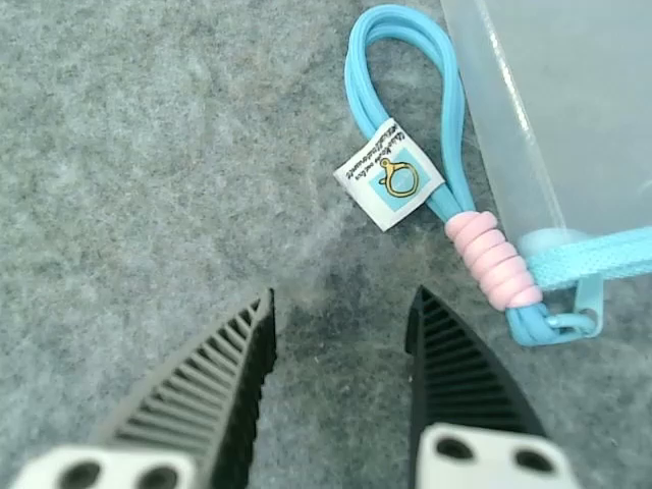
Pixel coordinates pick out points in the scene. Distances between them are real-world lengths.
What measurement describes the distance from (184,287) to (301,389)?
0.05 m

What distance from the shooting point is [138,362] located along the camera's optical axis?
0.494 ft

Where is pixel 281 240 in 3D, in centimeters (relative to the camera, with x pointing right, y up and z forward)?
(-1.5, 0.2, 15.7)

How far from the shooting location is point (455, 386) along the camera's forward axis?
0.288 feet

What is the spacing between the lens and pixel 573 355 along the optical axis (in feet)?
0.47

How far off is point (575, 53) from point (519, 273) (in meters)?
0.08

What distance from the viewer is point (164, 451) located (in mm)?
76

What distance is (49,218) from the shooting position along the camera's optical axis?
16.3 cm

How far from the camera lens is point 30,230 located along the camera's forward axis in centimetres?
16.2

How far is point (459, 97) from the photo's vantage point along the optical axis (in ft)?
0.53

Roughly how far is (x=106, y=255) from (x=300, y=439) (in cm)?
9.0

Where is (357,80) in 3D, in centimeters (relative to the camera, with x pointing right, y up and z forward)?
(1.1, 5.8, 16.0)

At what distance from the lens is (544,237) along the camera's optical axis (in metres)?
0.15

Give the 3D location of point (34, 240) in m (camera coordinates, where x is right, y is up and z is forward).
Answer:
(-0.101, 0.002, 0.161)

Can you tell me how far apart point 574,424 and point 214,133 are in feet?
0.50

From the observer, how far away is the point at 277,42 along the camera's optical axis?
17.4cm

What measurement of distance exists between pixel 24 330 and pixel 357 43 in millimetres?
150

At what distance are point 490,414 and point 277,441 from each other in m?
0.08
